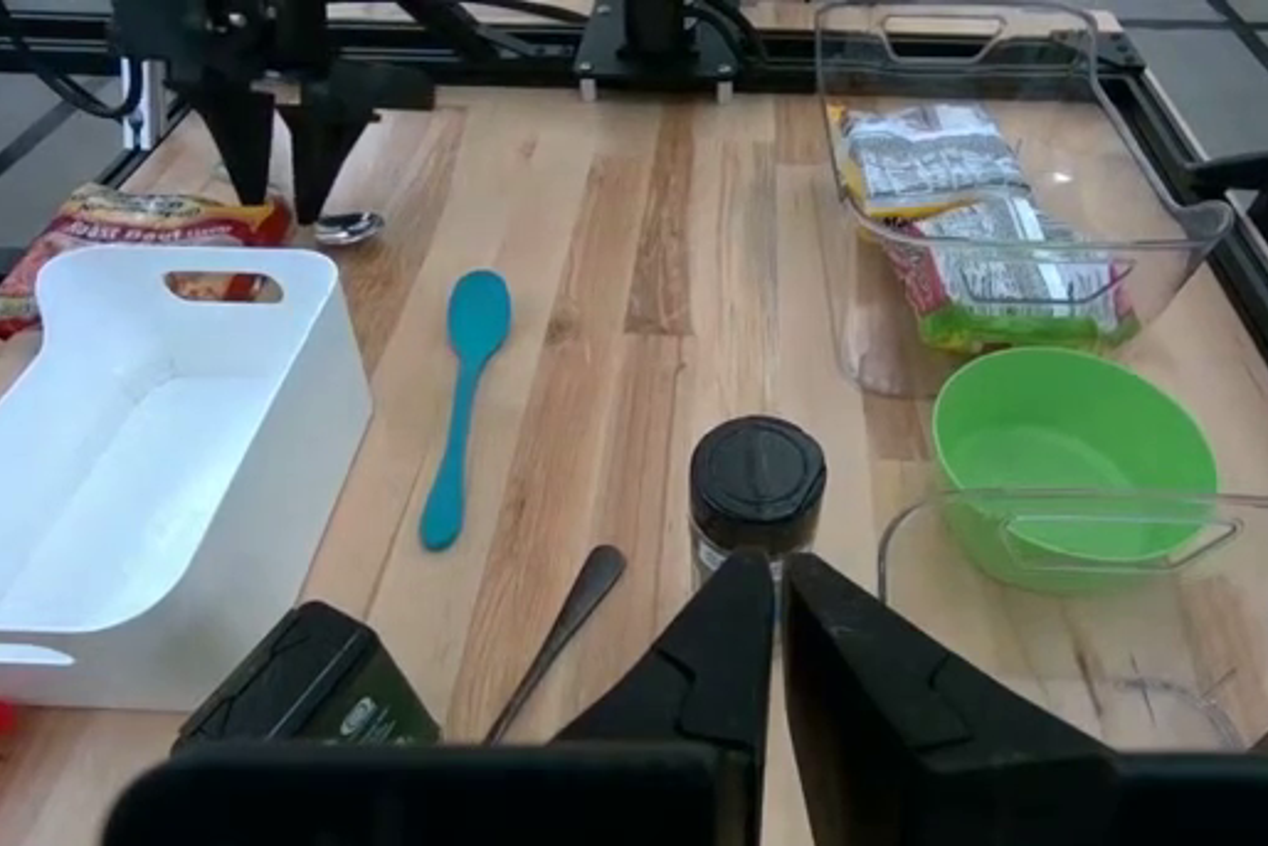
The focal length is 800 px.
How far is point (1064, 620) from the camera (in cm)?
34.1
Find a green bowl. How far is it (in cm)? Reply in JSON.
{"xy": [1052, 420], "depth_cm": 39.6}
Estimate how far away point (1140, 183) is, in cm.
56.4
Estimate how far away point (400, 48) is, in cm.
66.4
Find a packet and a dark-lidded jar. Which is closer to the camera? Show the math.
Packet: pixel (926, 156), depth: about 50.7 cm
Dark-lidded jar: pixel (756, 457), depth: about 26.0 cm
Compare the depths: 26.0 < 50.7
Closer to the camera: dark-lidded jar
